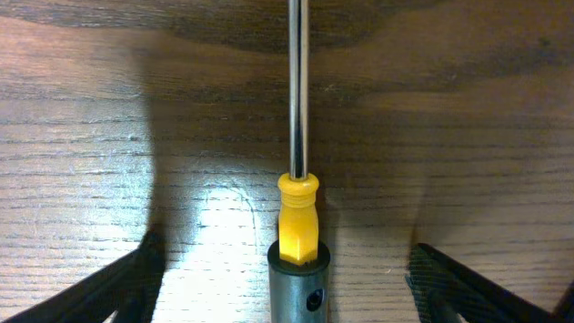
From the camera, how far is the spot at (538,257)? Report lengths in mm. About 100 mm from the camera.
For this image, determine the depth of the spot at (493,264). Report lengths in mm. I'd say 101 mm.
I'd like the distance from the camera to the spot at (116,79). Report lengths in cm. It's 7.4 cm away.
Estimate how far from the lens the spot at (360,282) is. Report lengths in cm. Maybe 10.3 cm.
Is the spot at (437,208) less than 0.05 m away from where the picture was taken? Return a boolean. false
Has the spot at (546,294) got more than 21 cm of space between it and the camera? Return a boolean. false
